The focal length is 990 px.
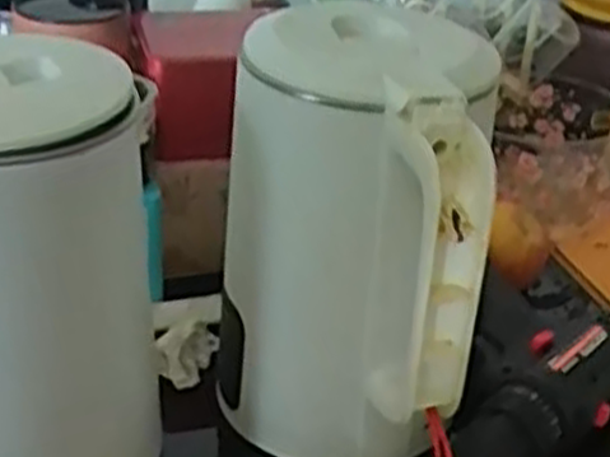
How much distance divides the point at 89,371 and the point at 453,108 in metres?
0.26

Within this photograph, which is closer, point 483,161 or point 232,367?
point 483,161

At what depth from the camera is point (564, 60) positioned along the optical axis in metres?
0.90

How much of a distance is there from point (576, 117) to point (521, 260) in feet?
0.66

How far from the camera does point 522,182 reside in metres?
0.71

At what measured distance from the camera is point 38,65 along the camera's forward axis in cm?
43.5

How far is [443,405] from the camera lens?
0.48 m

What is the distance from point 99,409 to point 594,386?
284 mm

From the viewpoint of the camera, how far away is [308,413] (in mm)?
530

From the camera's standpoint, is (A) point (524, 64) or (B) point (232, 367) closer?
(B) point (232, 367)

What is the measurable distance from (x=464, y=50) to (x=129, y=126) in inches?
6.49

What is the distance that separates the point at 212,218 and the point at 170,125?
73 mm

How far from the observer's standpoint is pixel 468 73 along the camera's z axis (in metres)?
0.47

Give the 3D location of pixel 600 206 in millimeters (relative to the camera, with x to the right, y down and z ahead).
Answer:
(225, -17, 743)

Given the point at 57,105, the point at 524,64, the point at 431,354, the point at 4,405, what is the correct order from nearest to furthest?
the point at 57,105 < the point at 431,354 < the point at 4,405 < the point at 524,64

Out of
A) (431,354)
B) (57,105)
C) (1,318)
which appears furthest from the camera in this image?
(1,318)

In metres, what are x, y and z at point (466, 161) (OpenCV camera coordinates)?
(0.072, -0.030, 0.438)

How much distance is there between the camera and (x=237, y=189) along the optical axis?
1.800 feet

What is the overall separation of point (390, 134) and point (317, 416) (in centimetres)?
16.5

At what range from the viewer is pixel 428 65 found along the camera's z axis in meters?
0.48

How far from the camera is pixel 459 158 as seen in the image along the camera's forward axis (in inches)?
17.29

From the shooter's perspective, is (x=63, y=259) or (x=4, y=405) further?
(x=4, y=405)

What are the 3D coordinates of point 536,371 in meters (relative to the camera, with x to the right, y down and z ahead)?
(0.134, 0.083, 0.566)
